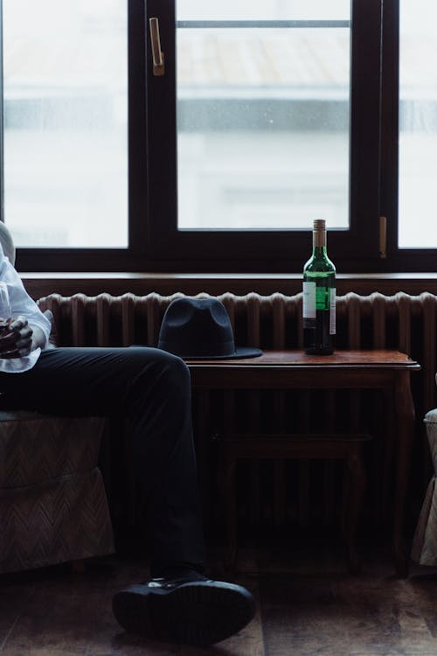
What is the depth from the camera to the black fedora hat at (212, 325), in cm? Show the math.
Edge pixels: (159, 348), (258, 349)
Real size across the line of sight ≈ 25.1 cm
Size in pixels = √((258 − 159)² + (349 − 348)²) = 99 px
Focal length ≈ 1510 px
Depth = focal length × real size / size in pixels = 1510 × 25.1 / 99 = 382.8 cm
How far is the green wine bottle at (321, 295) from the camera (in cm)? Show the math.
Edge pixels: (319, 219), (318, 354)
Real size across the line of sight ≈ 35.1 cm
Size in pixels = √((319 − 318)² + (354 − 219)²) = 135 px
Depth = focal length × real size / size in pixels = 1510 × 35.1 / 135 = 392.6 cm
